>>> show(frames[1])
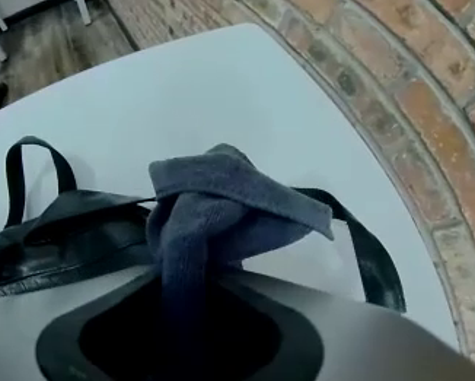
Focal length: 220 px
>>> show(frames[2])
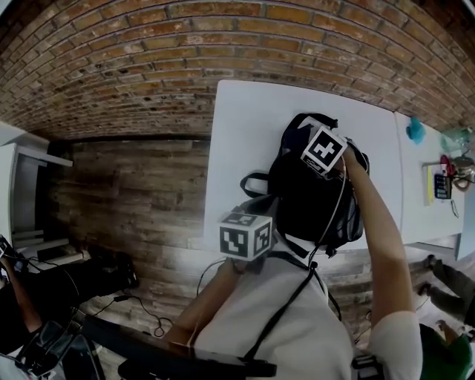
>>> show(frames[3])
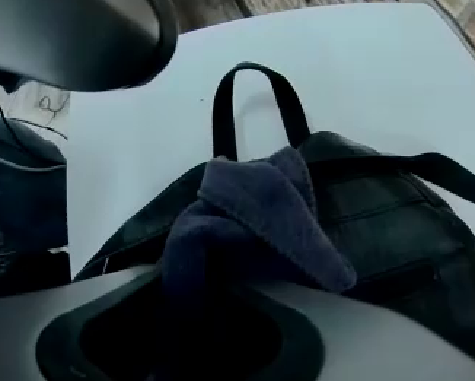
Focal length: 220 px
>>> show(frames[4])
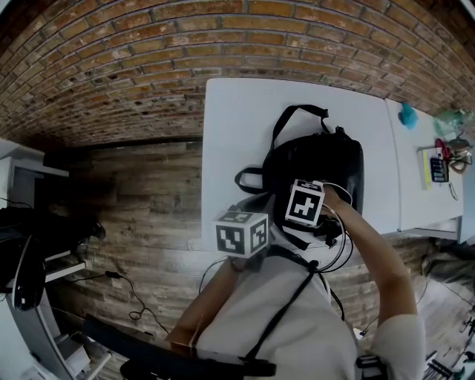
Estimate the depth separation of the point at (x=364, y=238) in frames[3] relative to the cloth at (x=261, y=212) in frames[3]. 1.3 inches
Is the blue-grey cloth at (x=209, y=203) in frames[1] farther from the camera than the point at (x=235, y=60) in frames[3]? No
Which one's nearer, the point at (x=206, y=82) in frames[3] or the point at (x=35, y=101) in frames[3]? The point at (x=206, y=82) in frames[3]
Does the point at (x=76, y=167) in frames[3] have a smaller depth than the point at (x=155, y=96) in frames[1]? Yes
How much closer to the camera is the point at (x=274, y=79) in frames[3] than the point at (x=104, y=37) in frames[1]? 37.6 inches
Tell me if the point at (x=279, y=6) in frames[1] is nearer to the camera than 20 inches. Yes
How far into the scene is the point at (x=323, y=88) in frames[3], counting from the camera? 8.7 inches
